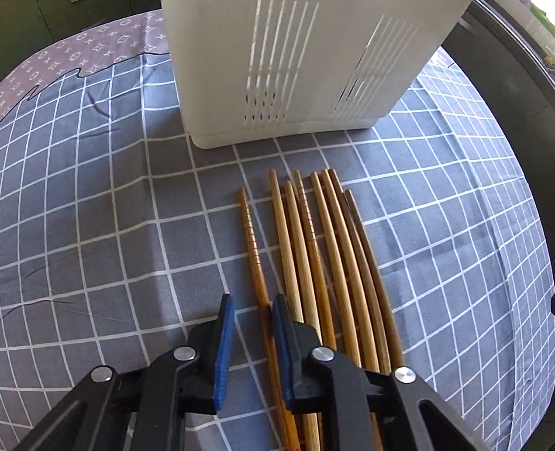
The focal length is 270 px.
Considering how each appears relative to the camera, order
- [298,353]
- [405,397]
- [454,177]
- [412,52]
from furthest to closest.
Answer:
[454,177] > [412,52] > [298,353] > [405,397]

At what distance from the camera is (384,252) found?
151 mm

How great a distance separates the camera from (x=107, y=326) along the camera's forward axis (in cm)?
11.1

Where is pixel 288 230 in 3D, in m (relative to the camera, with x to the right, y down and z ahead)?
(0.006, 0.003, 0.144)

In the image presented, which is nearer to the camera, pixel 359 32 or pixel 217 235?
pixel 359 32

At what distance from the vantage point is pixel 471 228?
6.83 inches

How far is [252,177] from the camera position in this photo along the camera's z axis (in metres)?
0.151

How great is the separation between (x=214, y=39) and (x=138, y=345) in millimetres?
141

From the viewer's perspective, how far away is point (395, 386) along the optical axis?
6.2cm

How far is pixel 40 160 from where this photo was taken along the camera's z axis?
131 mm

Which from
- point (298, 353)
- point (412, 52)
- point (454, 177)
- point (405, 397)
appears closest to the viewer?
point (405, 397)

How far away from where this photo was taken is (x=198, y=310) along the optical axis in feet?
0.404

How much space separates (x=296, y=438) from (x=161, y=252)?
123mm

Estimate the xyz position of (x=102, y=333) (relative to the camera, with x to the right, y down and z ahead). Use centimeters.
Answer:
(-9.0, 5.6, 10.9)

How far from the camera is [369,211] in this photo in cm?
15.8

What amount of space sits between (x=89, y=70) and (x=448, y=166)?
0.316 metres

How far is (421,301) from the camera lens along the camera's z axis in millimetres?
146

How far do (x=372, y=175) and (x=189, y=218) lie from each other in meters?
0.117

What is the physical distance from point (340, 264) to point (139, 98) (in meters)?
0.173

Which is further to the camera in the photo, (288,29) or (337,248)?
(337,248)

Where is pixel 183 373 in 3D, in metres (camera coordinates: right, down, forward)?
(-0.027, 0.044, 0.067)

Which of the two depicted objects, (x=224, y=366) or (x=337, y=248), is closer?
(x=224, y=366)
